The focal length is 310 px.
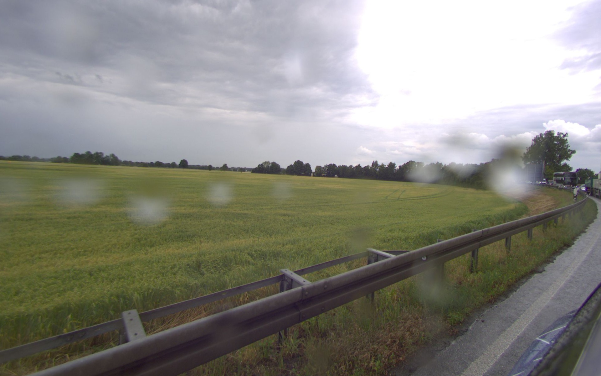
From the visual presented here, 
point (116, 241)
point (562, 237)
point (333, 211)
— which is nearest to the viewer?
point (562, 237)

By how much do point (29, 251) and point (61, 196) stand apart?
18.1 metres

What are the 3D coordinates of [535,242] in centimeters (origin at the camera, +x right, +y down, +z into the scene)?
(591, 139, 768)

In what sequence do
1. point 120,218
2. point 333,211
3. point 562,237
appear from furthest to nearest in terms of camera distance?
point 333,211 > point 120,218 > point 562,237

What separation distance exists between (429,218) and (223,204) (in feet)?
47.4

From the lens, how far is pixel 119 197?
25190 millimetres

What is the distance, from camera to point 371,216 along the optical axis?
806 inches

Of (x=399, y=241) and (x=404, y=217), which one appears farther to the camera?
(x=404, y=217)

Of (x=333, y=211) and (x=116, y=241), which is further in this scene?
(x=333, y=211)

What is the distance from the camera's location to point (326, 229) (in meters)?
14.7

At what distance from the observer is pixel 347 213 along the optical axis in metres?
21.6

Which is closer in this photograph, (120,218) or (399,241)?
(399,241)

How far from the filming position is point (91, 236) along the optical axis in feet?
35.1

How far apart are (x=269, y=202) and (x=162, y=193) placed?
11.9 meters

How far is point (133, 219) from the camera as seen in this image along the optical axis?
48.9 feet

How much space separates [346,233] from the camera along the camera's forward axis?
13.6 meters

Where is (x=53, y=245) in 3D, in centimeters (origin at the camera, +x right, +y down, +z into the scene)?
(-719, 173, 921)

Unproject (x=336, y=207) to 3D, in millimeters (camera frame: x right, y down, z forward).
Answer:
(3347, 1875, 26053)

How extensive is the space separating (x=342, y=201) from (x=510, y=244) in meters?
25.4

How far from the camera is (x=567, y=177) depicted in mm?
71740

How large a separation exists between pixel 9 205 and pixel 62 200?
410 cm

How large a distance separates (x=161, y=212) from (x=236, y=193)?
19.7 metres

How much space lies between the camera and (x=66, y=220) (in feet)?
44.4
